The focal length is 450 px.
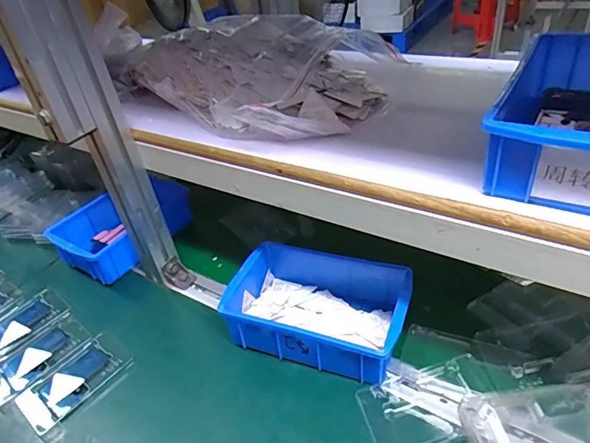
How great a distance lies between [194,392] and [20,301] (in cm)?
33.7

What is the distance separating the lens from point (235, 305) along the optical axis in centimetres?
54.0

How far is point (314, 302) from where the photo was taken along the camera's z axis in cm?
57.5

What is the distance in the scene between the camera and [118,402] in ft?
1.687

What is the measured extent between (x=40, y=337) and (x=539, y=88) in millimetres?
661

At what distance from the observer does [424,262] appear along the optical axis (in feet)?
3.128

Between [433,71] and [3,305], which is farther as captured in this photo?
[3,305]

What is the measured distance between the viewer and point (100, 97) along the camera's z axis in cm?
49.9

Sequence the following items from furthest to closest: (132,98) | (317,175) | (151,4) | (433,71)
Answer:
1. (151,4)
2. (132,98)
3. (433,71)
4. (317,175)

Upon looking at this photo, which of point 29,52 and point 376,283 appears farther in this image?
point 376,283

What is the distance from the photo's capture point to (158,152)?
557 mm

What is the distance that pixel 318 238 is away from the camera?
3.201 ft

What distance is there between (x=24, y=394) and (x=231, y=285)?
27.8 centimetres

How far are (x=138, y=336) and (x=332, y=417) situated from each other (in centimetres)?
29.1

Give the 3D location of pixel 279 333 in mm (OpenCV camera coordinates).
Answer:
(-17, 123, 501)

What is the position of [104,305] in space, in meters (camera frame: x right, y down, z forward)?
(-0.271, 0.119, 0.628)

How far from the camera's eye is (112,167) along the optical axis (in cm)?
53.7

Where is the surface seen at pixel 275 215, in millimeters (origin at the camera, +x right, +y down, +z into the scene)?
(-31, -10, 717)

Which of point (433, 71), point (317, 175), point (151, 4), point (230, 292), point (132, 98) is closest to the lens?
point (317, 175)

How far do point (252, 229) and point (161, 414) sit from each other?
335 mm

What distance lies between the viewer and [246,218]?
751 mm

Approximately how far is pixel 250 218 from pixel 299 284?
185mm
